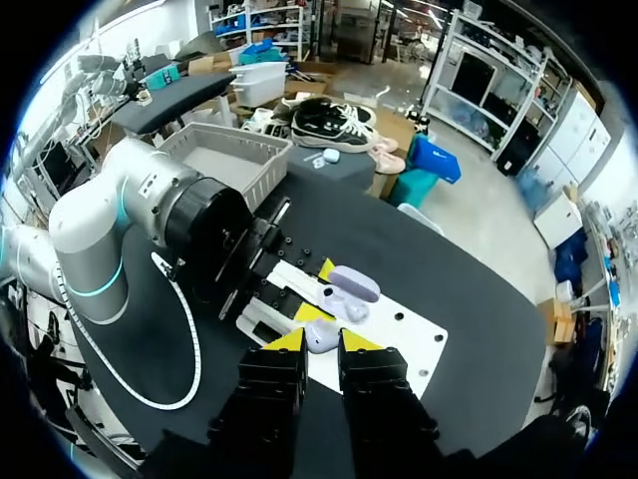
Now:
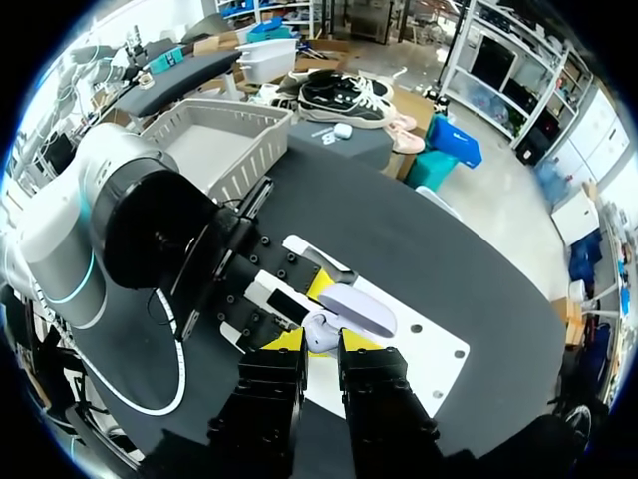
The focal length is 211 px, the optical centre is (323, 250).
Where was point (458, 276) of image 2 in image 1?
[432, 275]
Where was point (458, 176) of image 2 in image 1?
[438, 191]
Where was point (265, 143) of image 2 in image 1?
[271, 169]
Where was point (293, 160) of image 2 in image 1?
[292, 183]
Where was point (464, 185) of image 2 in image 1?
[445, 200]
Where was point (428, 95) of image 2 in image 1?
[409, 115]
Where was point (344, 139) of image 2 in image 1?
[332, 163]
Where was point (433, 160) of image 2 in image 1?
[414, 178]
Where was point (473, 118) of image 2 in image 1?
[453, 134]
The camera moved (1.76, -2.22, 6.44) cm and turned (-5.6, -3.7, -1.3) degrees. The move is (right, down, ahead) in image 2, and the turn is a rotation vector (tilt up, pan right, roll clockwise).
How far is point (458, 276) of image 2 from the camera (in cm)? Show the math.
In image 1: (432, 275)
Lens distortion: too large to triangulate
Depth ≈ 26.3 cm
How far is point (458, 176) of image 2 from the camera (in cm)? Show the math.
In image 1: (438, 191)
Lens distortion: too large to triangulate
Depth ≈ 135.3 cm
